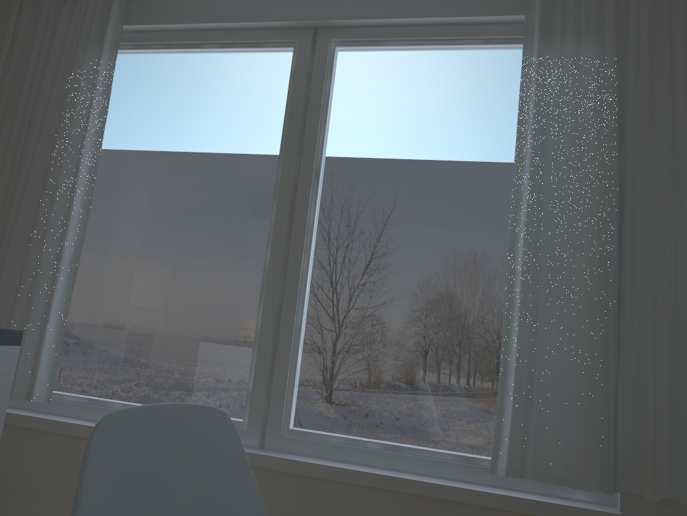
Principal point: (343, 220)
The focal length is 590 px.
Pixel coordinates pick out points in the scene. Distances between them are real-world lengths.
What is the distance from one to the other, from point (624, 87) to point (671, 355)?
1.04 meters

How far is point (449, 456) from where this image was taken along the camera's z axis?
7.57 feet

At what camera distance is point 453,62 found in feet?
8.79

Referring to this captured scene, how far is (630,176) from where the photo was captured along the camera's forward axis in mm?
2227

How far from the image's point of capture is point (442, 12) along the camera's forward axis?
2.64m

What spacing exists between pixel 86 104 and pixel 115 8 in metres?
0.52

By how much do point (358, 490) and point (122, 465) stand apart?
1.70m

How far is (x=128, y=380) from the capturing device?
270cm

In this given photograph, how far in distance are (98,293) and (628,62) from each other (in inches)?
100

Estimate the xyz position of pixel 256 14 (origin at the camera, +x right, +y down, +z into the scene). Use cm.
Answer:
(-42, -99, 287)

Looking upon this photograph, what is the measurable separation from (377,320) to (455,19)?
4.49 ft

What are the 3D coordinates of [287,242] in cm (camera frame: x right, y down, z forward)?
(-25, 10, 267)

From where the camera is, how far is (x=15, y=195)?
2.83 meters

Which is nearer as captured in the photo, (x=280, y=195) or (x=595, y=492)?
(x=595, y=492)

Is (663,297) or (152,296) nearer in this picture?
(663,297)

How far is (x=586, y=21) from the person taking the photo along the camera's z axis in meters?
2.41

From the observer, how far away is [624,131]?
2308 mm

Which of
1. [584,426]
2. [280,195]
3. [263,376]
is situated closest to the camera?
[584,426]

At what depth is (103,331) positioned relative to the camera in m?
2.79

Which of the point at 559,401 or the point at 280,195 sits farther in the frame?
the point at 280,195

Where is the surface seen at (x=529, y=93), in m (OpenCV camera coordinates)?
(0.76, -0.52, 2.44)

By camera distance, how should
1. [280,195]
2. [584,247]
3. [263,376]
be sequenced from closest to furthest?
[584,247], [263,376], [280,195]

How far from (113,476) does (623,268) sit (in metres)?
1.92
